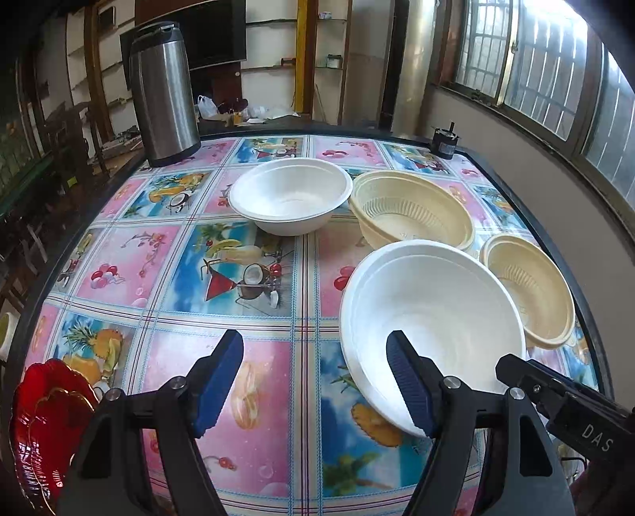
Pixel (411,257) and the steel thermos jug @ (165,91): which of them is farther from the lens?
The steel thermos jug @ (165,91)
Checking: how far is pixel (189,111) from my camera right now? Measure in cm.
36.6 cm
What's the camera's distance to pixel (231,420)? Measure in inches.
5.7 in
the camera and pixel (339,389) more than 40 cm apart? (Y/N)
N
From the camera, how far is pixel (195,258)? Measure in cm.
24.0 cm
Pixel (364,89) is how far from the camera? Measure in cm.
170.0 cm
